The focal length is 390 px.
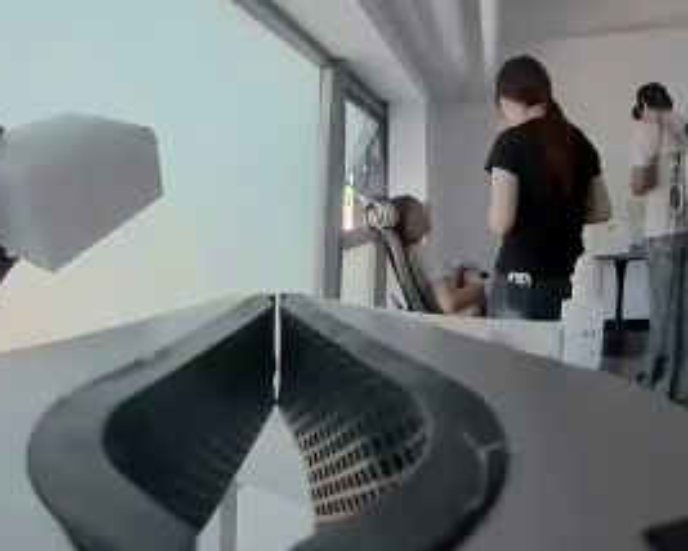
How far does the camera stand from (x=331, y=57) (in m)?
1.64

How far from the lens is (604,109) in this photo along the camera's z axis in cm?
282.8

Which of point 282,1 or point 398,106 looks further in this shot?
point 398,106

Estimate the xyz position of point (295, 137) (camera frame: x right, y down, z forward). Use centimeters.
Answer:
(-20.2, -57.3, 158.1)

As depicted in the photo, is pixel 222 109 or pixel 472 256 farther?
pixel 472 256

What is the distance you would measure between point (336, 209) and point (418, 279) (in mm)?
476

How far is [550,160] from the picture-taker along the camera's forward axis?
1.31 m

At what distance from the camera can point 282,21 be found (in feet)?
3.97

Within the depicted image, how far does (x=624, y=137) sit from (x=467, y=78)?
1451mm

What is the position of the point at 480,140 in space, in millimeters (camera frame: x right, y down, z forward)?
(1213, -1090, 3218)

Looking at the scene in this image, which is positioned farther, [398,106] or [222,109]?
[398,106]

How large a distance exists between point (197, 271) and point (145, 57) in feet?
2.16

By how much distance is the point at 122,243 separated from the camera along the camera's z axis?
2.976 ft

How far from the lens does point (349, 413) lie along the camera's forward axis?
9.1 centimetres

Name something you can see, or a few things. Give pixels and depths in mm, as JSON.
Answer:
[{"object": "packet", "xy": [73, 186], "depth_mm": 181}]

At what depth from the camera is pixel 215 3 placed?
3.226 feet

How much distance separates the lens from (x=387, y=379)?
8.5 cm

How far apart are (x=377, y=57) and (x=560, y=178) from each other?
984mm
